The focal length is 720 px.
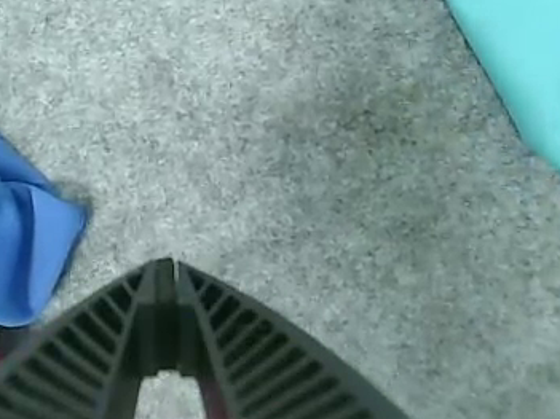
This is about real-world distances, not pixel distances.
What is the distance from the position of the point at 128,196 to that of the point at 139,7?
79 mm

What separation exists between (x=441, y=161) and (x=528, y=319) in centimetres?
6.0

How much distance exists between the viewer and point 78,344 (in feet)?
0.350

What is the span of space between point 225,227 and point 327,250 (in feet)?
0.124

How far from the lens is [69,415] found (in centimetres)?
9.2

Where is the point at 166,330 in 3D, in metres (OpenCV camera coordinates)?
(-0.019, 0.020, 0.122)

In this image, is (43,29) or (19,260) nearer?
(19,260)

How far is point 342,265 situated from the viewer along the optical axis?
10.21 inches

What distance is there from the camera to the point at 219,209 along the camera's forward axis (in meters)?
0.266

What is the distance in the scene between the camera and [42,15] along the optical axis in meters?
0.286

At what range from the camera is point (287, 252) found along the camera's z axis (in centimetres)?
26.1

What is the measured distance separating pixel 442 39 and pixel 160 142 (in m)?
0.113

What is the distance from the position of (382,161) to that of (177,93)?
0.082 m

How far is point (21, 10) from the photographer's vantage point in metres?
0.287

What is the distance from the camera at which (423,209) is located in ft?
0.856

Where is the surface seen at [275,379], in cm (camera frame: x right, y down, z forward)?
(-0.1, 2.3, 10.0)

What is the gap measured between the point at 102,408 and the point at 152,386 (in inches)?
6.56

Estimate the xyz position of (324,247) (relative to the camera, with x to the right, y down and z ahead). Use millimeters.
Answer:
(16, 14, 261)

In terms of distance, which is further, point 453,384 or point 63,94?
point 63,94

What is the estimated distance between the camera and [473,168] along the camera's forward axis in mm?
262
